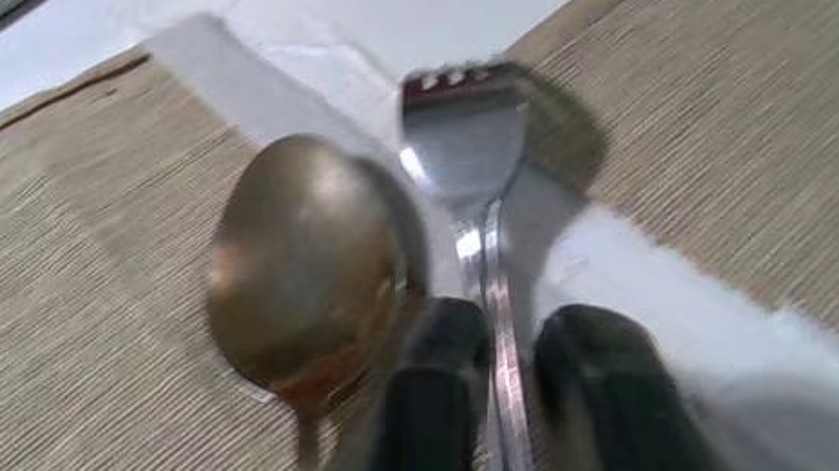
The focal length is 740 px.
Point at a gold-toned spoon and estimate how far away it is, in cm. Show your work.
Location: (303, 265)
Endpoints: (244, 375), (366, 169)
Span in pixels = sqrt((366 - 244)^2 + (375 - 169)^2) = 239 px
Physical span ≈ 5.3 cm
Depth = focal length * physical span / span in pixels = 740 * 5.3 / 239 = 16.4 cm
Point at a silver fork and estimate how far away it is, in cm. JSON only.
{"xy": [472, 189], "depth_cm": 14.7}
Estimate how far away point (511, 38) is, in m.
0.192
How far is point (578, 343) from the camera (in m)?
0.090
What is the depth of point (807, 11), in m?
0.173
